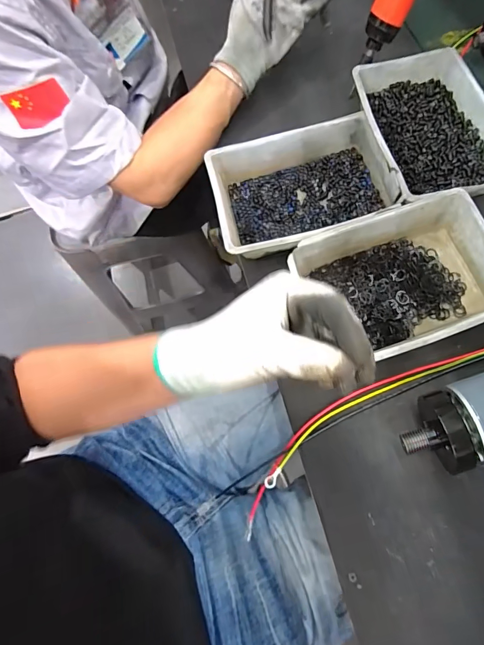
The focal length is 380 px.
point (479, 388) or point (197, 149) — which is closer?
point (479, 388)

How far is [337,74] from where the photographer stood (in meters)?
0.502

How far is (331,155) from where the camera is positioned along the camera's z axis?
1.528 feet

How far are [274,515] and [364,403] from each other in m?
0.243

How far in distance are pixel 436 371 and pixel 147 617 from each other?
33.6 centimetres

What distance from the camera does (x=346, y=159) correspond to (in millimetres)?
461

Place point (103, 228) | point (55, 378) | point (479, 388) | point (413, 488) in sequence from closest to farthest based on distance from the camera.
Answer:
point (479, 388)
point (413, 488)
point (55, 378)
point (103, 228)

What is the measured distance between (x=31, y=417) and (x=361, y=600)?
1.110 ft

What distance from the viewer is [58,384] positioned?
380mm

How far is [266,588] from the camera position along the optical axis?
46.1 centimetres

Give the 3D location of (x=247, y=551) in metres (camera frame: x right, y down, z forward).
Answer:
(0.014, 0.276, 0.485)

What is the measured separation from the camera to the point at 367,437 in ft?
1.207

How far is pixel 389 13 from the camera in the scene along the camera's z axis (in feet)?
1.336

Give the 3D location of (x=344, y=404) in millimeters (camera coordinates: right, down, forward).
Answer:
(107, 82, 378)

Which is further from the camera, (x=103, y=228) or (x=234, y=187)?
(x=103, y=228)

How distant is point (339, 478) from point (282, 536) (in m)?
0.193

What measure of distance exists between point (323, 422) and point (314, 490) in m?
0.062

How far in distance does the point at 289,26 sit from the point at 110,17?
0.273m

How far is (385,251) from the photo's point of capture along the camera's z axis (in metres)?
0.413

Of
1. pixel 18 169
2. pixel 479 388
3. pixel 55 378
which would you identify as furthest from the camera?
pixel 18 169

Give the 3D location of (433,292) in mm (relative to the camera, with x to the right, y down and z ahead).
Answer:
(214, -34, 390)

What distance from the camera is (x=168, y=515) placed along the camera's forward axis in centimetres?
45.8

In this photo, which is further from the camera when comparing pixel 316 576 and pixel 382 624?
pixel 316 576
